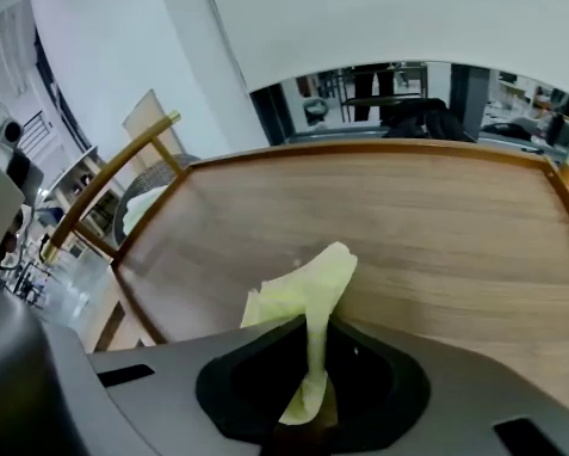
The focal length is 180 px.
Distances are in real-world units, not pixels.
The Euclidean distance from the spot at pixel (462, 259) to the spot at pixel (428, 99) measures 37 in.
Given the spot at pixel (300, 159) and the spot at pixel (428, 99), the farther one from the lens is the spot at pixel (428, 99).
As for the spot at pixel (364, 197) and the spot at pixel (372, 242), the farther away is the spot at pixel (364, 197).
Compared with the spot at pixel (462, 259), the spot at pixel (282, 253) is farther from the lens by 3 in.
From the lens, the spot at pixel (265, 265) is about 6 in away.
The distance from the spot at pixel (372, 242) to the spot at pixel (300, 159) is 6 in.
